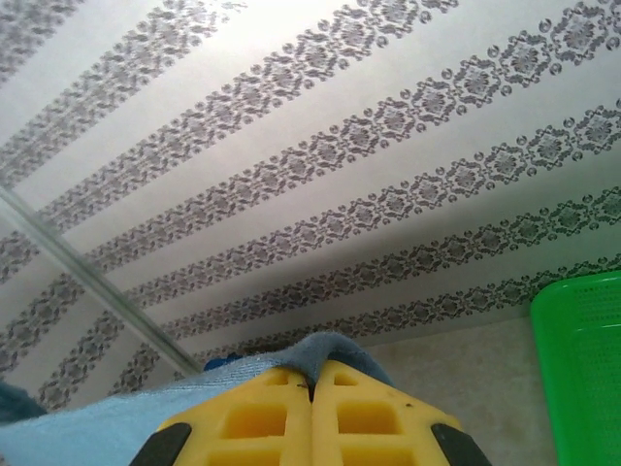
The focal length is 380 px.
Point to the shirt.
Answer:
(325, 351)

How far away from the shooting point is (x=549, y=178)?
56.9 cm

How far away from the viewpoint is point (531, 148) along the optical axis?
54.9 cm

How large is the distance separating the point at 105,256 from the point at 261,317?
0.400 meters

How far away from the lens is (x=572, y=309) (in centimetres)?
64.2

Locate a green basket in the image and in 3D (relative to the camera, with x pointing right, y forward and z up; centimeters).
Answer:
[579, 369], at (43.6, 61.1, -21.4)

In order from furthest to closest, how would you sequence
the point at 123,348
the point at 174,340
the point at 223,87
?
the point at 174,340 > the point at 123,348 > the point at 223,87

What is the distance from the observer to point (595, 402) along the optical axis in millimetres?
568

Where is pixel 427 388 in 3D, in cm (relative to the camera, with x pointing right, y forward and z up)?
(22.7, 73.8, -29.5)

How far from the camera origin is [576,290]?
2.075ft

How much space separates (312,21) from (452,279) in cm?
50.6

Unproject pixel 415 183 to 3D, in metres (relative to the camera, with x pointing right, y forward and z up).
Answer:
(0.172, 0.623, 0.088)

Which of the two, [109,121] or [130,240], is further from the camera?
[130,240]

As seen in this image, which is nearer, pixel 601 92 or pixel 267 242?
pixel 601 92

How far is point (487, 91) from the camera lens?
51.6 cm

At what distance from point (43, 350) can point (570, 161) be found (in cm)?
105.2

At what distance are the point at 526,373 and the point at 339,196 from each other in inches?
17.65

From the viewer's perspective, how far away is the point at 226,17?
530 mm

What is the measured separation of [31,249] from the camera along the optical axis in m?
0.853
